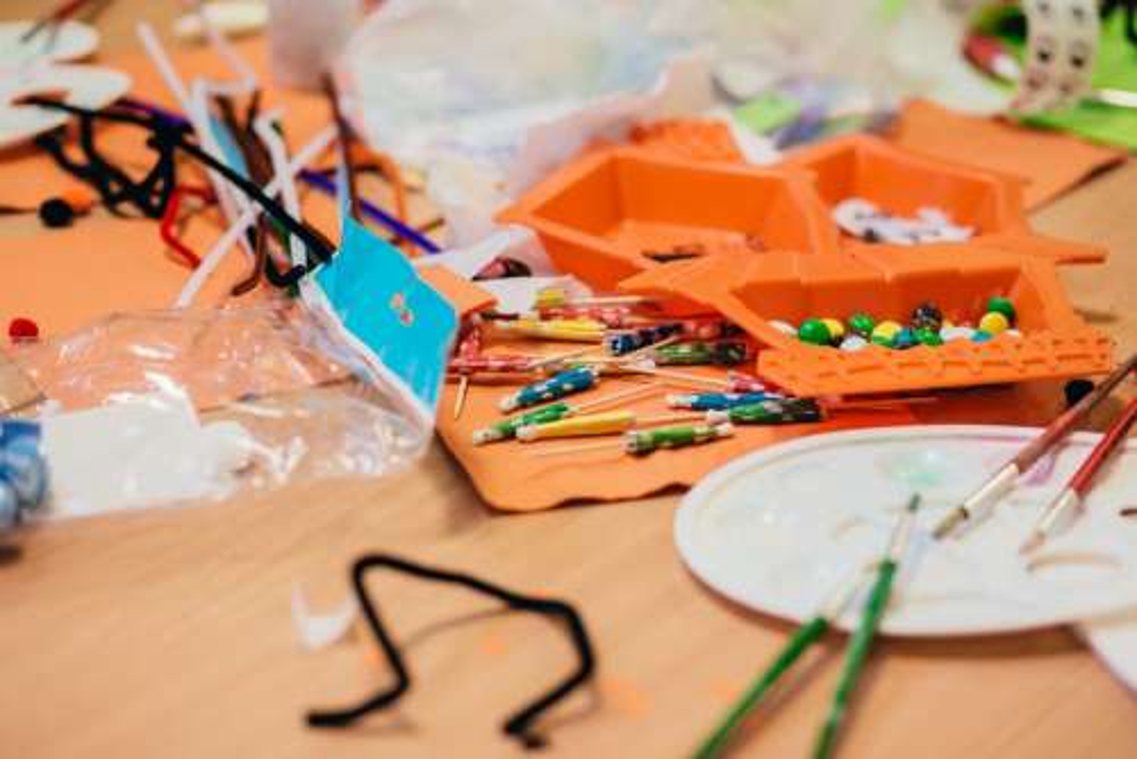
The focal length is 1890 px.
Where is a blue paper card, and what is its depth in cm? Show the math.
Position in the image: (389, 314)
Opposite edges: (344, 214), (437, 405)
Size in pixels = sqrt((437 - 344)^2 + (405 - 214)^2) = 212 px
Physical size: about 8.5 cm
Depth = focal length * physical size / size in pixels = 1890 * 8.5 / 212 = 75.8 cm
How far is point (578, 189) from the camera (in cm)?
89.6
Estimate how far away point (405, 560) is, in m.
0.677
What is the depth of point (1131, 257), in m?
0.875
